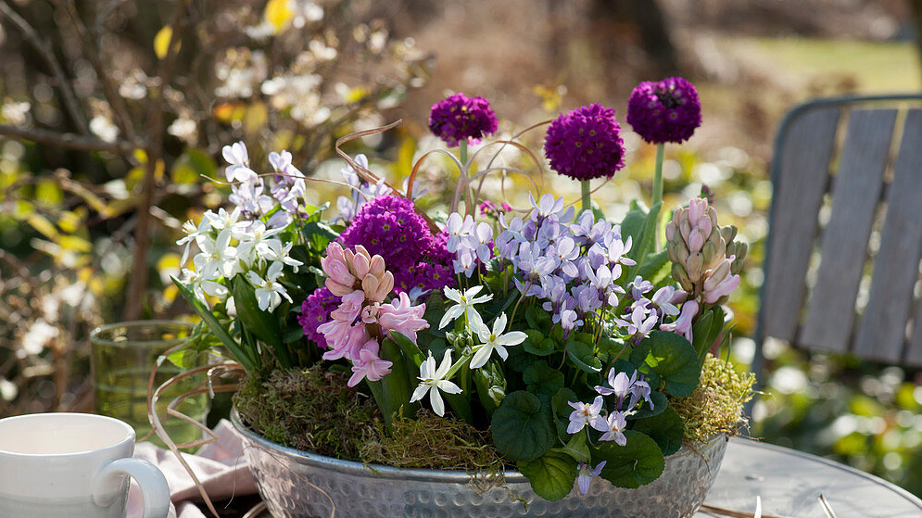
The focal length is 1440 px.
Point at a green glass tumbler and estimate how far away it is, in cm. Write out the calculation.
Pixel: (133, 376)
Endpoints: (103, 325), (195, 439)
Size in the image = sqrt((195 - 103)^2 + (439 - 325)^2) = 146 px
Real size ≈ 9.6 cm
Distance from the camera = focal length * real size / size in the image = 1440 * 9.6 / 146 = 94.7 cm
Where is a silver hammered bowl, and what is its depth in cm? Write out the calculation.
Pixel: (464, 510)
Endpoints: (260, 494), (688, 514)
Size in the image = sqrt((688 - 260)^2 + (514 - 494)^2) = 428 px
Real size ≈ 21.9 cm
Distance from the camera = focal length * real size / size in the image = 1440 * 21.9 / 428 = 73.7 cm
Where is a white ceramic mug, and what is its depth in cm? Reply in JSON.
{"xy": [62, 508], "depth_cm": 69.4}
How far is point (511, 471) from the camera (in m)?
0.714
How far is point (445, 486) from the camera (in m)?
0.713
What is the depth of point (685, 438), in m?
0.748
